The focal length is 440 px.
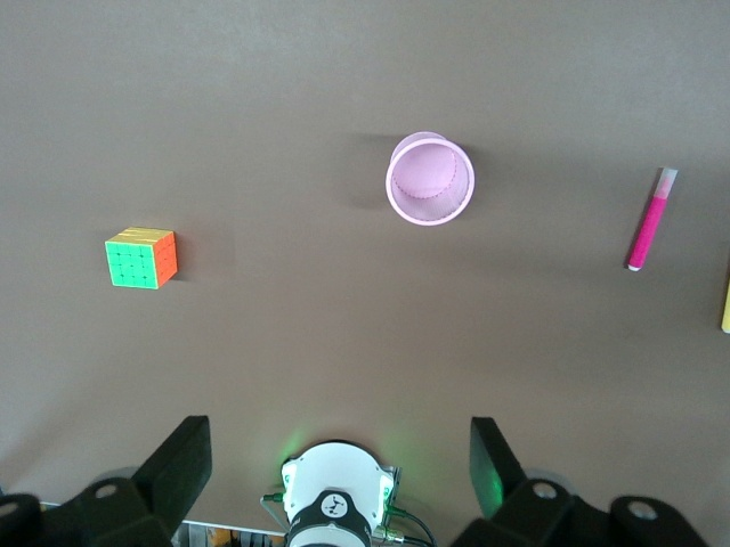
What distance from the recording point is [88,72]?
1.679 ft

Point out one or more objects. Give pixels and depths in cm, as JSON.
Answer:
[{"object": "pink marker", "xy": [650, 220], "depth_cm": 54.7}, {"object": "pink cup", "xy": [430, 181], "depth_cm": 54.1}]

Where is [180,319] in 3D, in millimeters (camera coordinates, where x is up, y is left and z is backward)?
(-60, 273, -641)

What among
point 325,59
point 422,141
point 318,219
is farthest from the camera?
point 318,219

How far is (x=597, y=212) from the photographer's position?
0.55 metres

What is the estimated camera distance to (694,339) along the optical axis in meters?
0.62

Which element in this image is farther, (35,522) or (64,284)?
(64,284)

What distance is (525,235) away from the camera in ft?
1.87

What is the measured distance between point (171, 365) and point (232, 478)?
242 mm

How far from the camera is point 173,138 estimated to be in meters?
0.54

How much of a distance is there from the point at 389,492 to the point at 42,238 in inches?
25.24

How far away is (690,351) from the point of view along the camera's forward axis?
62.8 cm

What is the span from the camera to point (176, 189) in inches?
22.19

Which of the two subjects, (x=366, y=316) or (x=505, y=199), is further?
(x=366, y=316)

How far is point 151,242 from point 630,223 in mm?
604

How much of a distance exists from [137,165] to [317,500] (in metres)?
0.54

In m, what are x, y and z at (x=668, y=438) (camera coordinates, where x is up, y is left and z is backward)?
(-0.253, -0.475, -0.691)

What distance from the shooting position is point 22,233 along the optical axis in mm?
596
